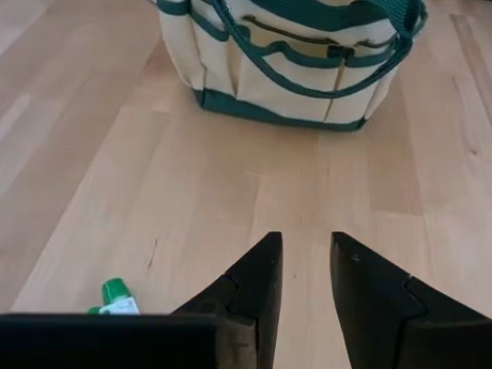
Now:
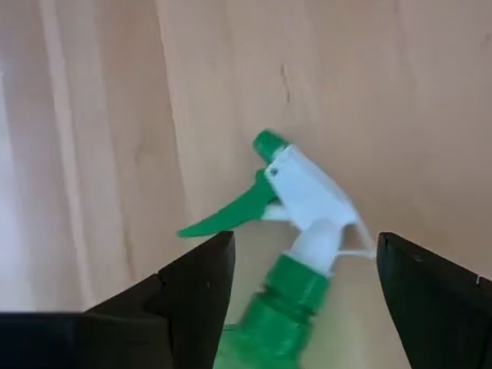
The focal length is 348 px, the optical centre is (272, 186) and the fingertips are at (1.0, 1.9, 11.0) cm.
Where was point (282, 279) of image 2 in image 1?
out of view
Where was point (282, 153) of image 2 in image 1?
[122, 301]
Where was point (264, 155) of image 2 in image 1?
[106, 297]
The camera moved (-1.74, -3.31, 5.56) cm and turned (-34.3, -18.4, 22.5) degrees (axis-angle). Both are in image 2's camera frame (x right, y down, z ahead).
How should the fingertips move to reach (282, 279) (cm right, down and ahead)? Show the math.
Same point in image 1: out of view, so can't triangulate
Depth by eye ≈ 15.6 cm
Right of the camera = (x - centre x) · depth / focal length = (282 - 272) · 15.6 / 348 = 0.4 cm
Down from the camera = (y - centre y) · depth / focal length = (279 - 186) · 15.6 / 348 = 4.2 cm
Offset = (right, down, depth) - fingertips = (0.4, 4.2, 15.6) - (1.0, 1.9, 11.0) = (-0.6, 2.3, 4.6) cm
Between the fingers? no
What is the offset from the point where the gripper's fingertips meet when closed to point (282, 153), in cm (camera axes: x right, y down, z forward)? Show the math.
Same point in image 1: (122, 301)
Lens distortion: small
Without the rotation = (122, 301) rotated by (34.3, 18.4, -22.5) degrees = (255, 112)
Shift in y = 112 - 153 = -41 px
Pixels from centre = 112 - 186 = -74 px
Depth = (focal length · move down - pixels from centre · move ahead) / shift = (348 · (-3.31) - (-74) · 5.56) / (-41) = (-1151.88 - (-411.44)) / (-41) = -740.44 / (-41) = 18.1 cm
Right of the camera = (x - centre x) · depth / focal length = (282 - 272) · 18.1 / 348 = 0.5 cm
Down from the camera = (y - centre y) · depth / focal length = (153 - 186) · 18.1 / 348 = -1.7 cm
Offset = (right, down, depth) - fingertips = (0.5, -1.7, 18.1) - (1.0, 1.9, 11.0) = (-0.5, -3.6, 7.1) cm
Between the fingers? no
